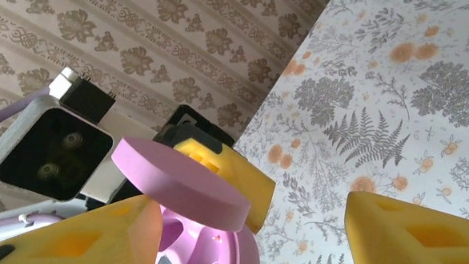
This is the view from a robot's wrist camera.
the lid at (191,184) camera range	9.1cm.
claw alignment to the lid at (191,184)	Left 1.8cm; up 0.7cm.
